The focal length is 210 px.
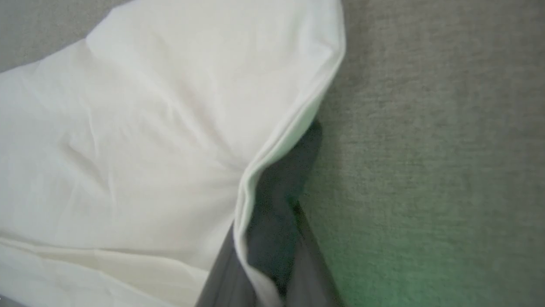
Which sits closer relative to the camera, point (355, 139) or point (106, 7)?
point (355, 139)

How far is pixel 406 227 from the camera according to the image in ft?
0.240

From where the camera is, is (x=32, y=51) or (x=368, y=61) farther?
(x=32, y=51)

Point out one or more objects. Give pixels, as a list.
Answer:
- garment [146,126]

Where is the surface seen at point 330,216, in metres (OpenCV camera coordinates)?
(0.022, 0.024, 0.082)

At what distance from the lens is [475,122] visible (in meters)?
0.064

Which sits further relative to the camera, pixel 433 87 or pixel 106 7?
pixel 106 7

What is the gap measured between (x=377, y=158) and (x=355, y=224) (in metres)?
0.025

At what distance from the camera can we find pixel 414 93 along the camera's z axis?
69 millimetres

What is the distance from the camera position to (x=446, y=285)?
0.070 m

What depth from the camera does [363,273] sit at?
7.9 cm

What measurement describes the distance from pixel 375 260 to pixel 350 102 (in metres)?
0.058

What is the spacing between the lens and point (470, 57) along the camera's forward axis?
0.064m

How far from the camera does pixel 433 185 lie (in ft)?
0.227

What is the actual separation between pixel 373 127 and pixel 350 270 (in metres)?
0.054

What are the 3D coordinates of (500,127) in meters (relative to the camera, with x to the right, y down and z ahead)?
(0.069, -0.008, 0.062)

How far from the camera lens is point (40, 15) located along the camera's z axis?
5.51 inches
